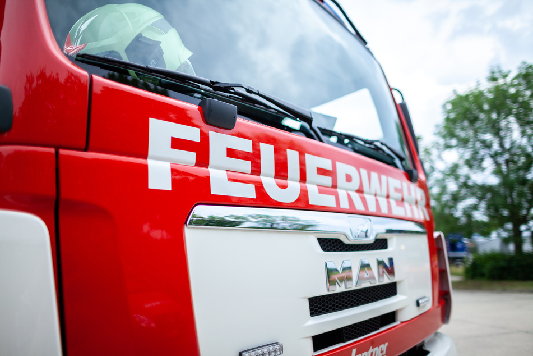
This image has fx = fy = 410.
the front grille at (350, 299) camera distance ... 177 cm
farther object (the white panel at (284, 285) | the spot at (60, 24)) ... The white panel at (284, 285)
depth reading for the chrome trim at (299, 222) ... 158 cm
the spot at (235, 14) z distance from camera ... 177 cm
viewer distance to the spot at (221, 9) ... 172 cm
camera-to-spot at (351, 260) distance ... 176 cm
